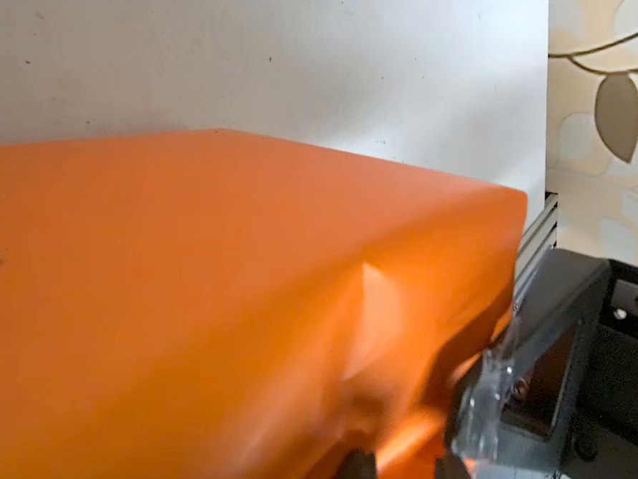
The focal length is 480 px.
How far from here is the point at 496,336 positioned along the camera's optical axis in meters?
0.12

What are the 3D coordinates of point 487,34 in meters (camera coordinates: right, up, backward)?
(0.152, 0.171, -0.400)

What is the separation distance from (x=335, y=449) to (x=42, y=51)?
149 mm

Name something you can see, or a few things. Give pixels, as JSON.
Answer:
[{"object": "paper", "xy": [92, 338]}]

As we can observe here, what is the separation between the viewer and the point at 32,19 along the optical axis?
16.2cm

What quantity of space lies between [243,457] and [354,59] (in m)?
0.24

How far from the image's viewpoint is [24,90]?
16.5 cm

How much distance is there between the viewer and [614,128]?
1.861 feet

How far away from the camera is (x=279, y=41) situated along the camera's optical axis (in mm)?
233

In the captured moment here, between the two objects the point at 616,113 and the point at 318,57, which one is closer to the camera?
the point at 318,57

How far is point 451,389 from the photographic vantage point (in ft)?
0.35

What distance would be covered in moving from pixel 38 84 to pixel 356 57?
16.2 cm

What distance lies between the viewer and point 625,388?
14.4 centimetres

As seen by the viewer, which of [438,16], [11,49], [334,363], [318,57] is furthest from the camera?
[438,16]

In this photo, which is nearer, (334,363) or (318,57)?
(334,363)

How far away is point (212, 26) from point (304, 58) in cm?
5.4

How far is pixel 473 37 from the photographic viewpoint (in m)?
0.38

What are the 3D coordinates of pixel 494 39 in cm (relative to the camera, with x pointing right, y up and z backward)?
(16.2, 17.2, -41.1)
